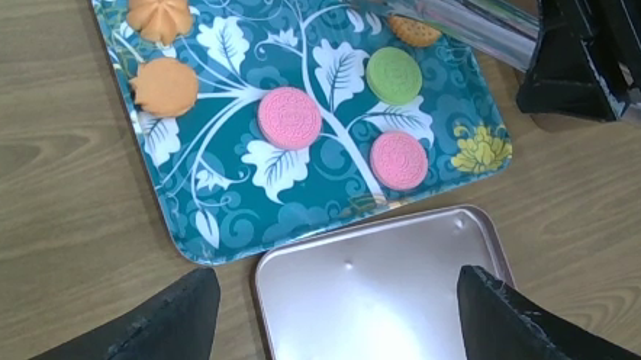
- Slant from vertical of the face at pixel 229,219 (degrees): 89
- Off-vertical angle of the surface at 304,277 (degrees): 90
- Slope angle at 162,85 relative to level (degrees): 1
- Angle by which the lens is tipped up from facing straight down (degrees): 26
